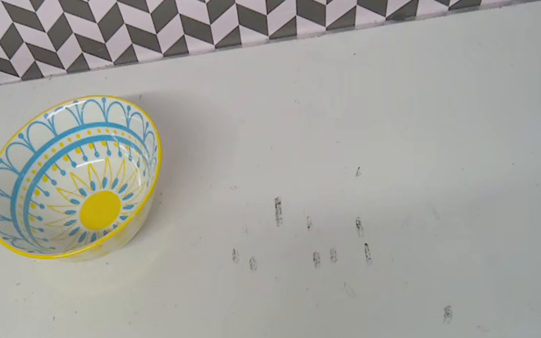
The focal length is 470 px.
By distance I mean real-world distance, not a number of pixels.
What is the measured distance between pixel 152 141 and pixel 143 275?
8.4cm

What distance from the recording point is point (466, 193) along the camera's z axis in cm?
32.8

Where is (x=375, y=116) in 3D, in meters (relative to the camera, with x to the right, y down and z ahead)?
(0.072, -0.033, 0.375)

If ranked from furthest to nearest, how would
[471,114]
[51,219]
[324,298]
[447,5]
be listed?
[447,5], [471,114], [51,219], [324,298]

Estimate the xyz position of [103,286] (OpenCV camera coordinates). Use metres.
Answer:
(-0.111, 0.074, 0.295)

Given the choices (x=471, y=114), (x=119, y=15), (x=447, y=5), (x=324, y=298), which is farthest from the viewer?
(x=447, y=5)

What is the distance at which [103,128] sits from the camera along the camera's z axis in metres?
0.331

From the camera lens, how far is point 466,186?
0.331m

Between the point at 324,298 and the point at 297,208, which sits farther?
the point at 297,208

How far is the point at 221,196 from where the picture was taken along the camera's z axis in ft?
1.105

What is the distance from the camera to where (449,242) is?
12.10 inches

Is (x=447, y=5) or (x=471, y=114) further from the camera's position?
(x=447, y=5)

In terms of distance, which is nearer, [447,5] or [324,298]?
[324,298]

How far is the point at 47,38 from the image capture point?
0.413 metres

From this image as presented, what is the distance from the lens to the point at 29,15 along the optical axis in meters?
0.396

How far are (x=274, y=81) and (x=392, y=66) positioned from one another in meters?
0.090

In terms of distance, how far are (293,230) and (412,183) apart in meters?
0.082

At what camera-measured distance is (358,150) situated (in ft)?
1.165

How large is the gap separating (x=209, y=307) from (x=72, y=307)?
93 millimetres

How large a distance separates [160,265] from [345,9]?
255mm

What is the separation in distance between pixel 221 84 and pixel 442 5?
186 millimetres

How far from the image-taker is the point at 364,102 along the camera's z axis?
1.258 ft

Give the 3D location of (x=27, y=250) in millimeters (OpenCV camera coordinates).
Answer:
(-147, 46, 259)
